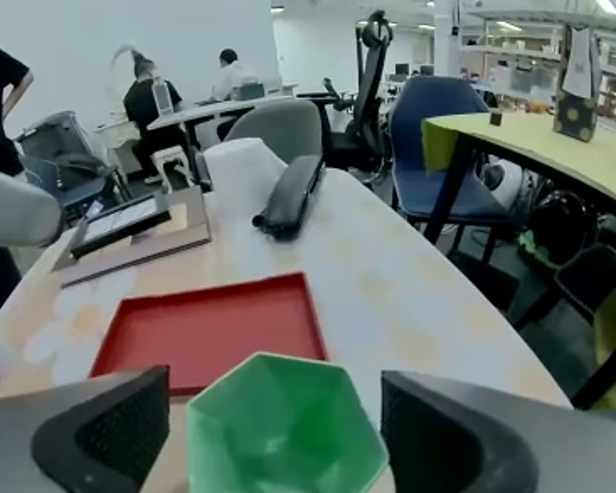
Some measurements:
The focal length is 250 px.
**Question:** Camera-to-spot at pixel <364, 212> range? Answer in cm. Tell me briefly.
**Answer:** Approximately 35.5 centimeters.

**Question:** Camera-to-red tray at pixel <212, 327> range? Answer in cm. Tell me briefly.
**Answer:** Approximately 20.9 centimeters.

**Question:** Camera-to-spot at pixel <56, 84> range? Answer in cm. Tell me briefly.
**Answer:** Approximately 151.7 centimeters.

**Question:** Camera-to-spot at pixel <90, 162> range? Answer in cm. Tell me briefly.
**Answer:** Approximately 163.4 centimeters.

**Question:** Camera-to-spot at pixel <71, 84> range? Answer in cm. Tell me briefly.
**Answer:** Approximately 161.1 centimeters.

